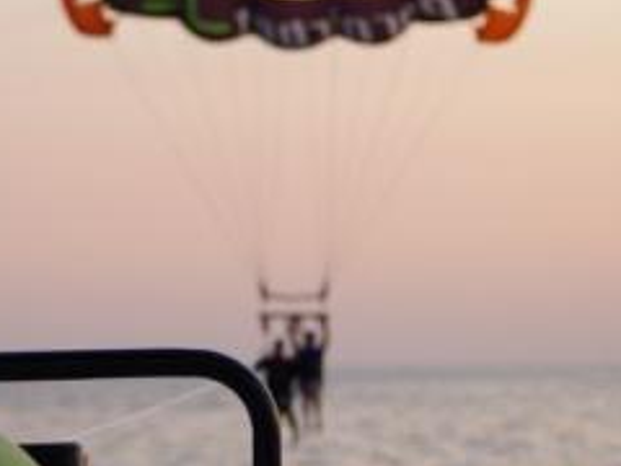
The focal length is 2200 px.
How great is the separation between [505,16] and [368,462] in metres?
34.1

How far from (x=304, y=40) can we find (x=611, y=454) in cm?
3684

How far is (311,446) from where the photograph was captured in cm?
5764

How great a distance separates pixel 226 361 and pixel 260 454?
0.13 meters

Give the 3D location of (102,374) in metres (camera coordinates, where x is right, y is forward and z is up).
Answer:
(-0.26, 2.74, -0.18)

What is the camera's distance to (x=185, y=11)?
18635 mm

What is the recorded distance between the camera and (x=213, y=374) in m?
2.65

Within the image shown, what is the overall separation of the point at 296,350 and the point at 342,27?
738 cm

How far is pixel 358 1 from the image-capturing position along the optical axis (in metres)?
18.3

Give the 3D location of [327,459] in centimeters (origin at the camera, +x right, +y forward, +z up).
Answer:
(39, 5234, -536)

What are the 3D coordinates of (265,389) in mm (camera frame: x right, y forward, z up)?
(-52, 2550, -181)

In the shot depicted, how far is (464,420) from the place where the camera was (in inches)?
2999

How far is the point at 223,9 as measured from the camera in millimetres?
18760

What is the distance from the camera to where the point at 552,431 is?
223 ft

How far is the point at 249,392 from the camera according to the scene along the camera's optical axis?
2.61 meters

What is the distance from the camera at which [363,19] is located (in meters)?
18.2
